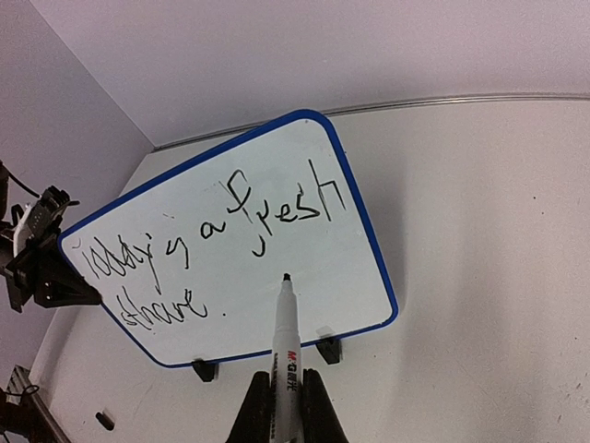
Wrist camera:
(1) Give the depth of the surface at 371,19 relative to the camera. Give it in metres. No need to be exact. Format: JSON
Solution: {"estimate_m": 0.42}
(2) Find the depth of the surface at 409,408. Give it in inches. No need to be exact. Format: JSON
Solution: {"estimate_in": 10}
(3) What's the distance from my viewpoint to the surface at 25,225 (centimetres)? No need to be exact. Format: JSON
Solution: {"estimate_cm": 25}
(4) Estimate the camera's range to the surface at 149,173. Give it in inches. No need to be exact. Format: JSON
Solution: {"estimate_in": 30}
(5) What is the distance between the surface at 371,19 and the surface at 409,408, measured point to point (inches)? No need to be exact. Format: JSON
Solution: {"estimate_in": 21}
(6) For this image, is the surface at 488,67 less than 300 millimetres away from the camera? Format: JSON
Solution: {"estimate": false}
